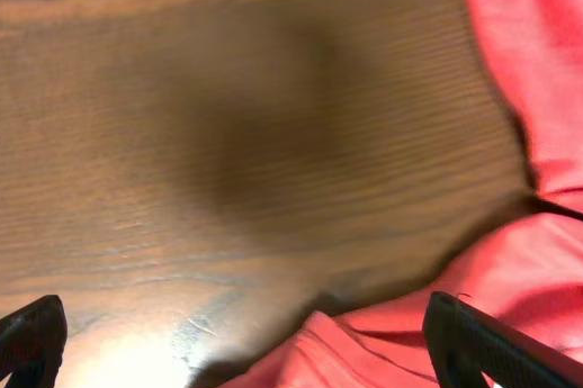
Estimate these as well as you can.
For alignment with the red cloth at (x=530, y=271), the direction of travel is right.
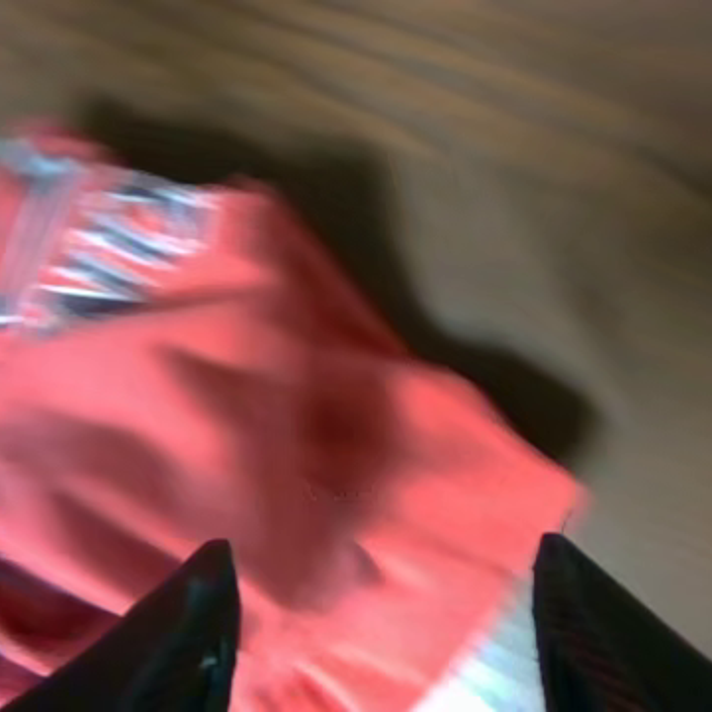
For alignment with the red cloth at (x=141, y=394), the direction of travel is left.
